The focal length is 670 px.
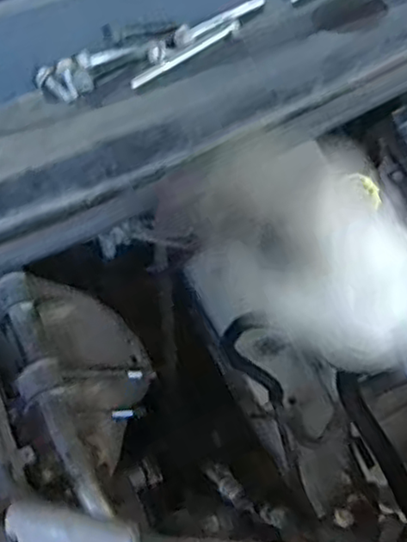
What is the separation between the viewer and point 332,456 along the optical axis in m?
0.873

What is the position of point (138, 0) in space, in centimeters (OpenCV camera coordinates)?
(-4.5, -18.8, 48.1)

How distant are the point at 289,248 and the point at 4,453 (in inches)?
15.67

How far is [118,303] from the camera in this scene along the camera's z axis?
1051 millimetres

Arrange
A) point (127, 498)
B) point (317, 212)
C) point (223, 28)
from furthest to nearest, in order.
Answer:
point (127, 498)
point (223, 28)
point (317, 212)

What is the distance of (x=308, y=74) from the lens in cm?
48.3

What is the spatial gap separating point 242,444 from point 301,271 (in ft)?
2.575

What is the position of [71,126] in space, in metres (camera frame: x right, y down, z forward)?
(-0.086, -0.094, 0.444)

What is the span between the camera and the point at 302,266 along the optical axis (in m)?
0.323

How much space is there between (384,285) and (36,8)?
307 millimetres

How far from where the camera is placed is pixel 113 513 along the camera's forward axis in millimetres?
599

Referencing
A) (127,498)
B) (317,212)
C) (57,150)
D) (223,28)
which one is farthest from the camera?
(127,498)

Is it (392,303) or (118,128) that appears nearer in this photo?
(392,303)

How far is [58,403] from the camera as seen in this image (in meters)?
0.626

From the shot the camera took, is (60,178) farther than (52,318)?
No

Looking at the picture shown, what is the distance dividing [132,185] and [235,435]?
68.5cm

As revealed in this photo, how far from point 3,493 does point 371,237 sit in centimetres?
41.4

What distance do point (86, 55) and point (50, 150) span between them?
0.251ft

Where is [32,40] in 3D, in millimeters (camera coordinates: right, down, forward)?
(-117, -157, 467)

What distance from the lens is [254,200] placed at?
0.324m

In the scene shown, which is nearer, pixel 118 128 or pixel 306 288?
pixel 306 288

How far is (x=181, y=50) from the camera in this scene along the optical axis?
46.9cm

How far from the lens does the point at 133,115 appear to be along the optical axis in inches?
17.60
